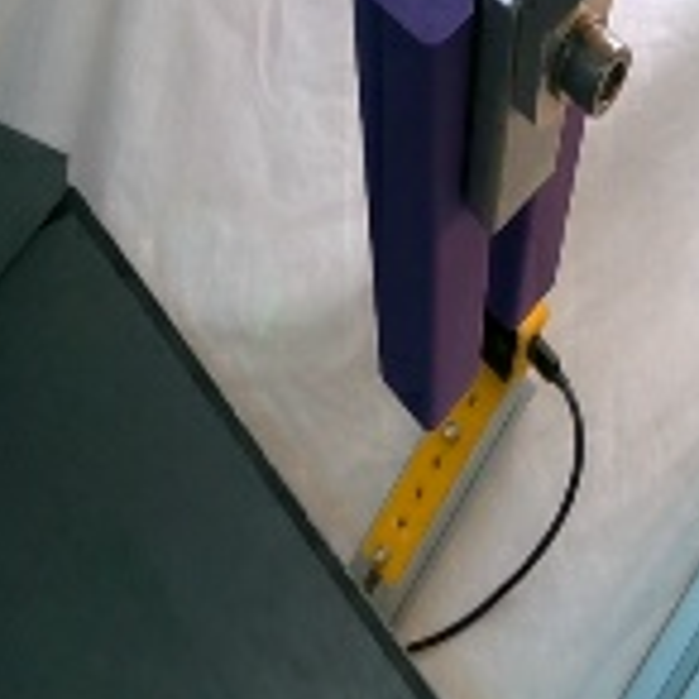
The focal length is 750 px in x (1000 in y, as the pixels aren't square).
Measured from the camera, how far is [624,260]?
1.621 ft

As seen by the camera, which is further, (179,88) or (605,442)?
(179,88)

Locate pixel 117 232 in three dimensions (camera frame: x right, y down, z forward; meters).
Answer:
(-0.208, -0.080, 0.688)

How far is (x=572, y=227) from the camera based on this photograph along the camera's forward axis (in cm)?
51.3

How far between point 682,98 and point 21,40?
0.70 metres

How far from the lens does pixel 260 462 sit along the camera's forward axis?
19.99 inches

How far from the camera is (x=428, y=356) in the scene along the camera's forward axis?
6.00 inches

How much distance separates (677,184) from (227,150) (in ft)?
1.24

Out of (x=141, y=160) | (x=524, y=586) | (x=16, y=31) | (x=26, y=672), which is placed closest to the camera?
(x=26, y=672)

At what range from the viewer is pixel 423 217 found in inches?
4.93

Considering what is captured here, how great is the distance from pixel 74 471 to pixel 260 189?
239 mm

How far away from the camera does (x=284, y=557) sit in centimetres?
46.7

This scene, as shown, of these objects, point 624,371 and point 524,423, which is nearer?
point 624,371

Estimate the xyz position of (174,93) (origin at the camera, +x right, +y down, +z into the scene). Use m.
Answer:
(-0.162, -0.180, 0.703)

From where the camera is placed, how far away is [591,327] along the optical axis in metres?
0.50

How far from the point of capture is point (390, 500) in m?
0.51

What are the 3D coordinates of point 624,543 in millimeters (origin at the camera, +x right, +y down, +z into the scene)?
(176, 93, 472)

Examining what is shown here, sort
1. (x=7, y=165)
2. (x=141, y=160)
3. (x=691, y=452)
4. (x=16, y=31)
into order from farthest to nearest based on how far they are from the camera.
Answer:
(x=16, y=31), (x=141, y=160), (x=7, y=165), (x=691, y=452)

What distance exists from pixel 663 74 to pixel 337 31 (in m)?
0.28

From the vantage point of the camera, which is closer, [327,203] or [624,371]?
[624,371]

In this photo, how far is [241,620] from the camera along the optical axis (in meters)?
0.45

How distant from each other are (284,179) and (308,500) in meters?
0.20
